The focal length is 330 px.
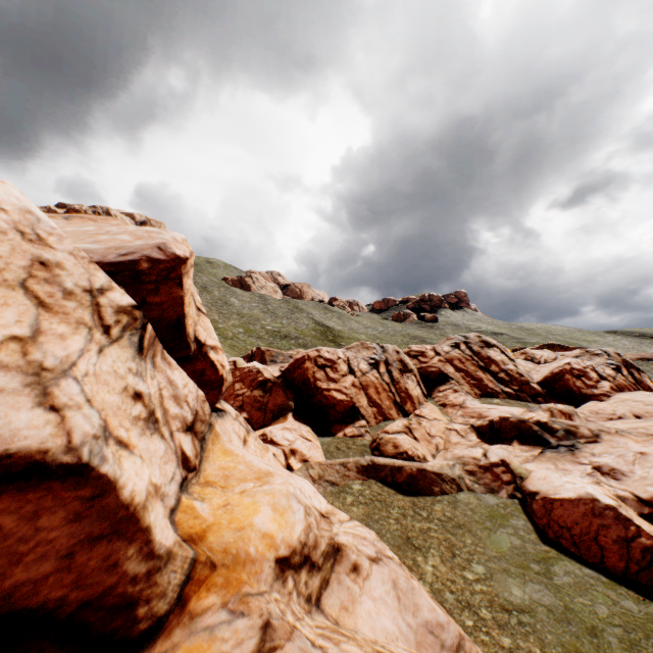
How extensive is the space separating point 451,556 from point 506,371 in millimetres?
29349

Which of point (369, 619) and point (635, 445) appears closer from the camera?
point (369, 619)

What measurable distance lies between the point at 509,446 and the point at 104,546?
26164 mm

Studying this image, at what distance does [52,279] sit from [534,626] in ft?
63.2

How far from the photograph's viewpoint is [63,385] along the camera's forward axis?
6535 millimetres

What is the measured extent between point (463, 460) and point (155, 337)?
69.0 feet

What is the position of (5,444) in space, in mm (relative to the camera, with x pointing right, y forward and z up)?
(-5221, 5312, -1917)

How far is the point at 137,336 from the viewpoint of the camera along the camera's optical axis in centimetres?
912

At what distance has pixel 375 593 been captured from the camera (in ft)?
29.9

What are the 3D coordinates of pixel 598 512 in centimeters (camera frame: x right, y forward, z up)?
(1340, 1609, -918)

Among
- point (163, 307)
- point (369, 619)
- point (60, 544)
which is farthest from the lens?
point (163, 307)

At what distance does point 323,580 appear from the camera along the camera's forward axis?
340 inches

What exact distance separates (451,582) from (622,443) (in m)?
17.4

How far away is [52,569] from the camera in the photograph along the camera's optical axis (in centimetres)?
552

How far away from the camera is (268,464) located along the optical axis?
40.6ft

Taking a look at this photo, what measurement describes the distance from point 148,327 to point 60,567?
5.82 meters

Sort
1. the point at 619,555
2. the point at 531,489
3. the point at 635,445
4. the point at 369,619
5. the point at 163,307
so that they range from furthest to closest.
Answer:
the point at 635,445
the point at 531,489
the point at 619,555
the point at 163,307
the point at 369,619

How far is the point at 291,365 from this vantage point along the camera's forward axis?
30781 millimetres

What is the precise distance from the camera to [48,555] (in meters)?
5.49

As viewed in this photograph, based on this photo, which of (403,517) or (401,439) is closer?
(403,517)

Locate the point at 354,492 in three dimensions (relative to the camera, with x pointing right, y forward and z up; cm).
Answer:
(171, 1992, -1012)

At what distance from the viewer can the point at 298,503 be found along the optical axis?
9.96 meters

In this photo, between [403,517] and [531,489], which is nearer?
[403,517]
